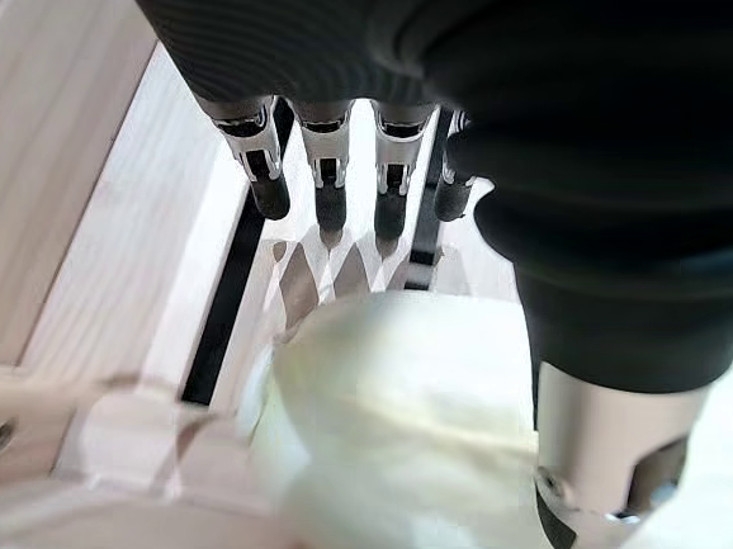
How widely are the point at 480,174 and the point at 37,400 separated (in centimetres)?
18.3

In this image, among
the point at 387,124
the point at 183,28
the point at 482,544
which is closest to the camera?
the point at 183,28

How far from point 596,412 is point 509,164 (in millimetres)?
49

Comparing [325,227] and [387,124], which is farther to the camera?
[325,227]

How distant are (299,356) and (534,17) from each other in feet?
0.371

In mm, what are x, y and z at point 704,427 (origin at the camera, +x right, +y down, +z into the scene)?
(110, 50, 126)

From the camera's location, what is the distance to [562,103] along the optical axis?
5.5cm

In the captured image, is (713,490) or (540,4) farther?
(713,490)

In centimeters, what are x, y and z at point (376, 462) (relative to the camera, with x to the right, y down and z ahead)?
(0.3, 5.7, 11.7)

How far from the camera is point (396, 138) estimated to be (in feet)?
0.481

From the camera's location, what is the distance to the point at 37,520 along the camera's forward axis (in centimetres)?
10.7

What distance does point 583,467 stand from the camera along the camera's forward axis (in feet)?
0.256

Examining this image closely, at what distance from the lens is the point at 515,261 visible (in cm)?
7.0

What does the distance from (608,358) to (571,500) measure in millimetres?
38

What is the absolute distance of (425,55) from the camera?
0.064m

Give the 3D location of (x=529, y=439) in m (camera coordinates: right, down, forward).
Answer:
(0.047, 0.048, 0.112)

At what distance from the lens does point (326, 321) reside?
0.145 meters

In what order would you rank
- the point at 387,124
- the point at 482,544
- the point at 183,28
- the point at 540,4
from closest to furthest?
the point at 540,4
the point at 183,28
the point at 482,544
the point at 387,124

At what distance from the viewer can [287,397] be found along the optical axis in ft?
0.431

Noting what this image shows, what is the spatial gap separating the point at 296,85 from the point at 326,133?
5.6 cm

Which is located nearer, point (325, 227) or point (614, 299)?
point (614, 299)

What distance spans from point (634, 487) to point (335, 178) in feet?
0.492

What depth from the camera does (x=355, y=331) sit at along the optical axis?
0.140 metres
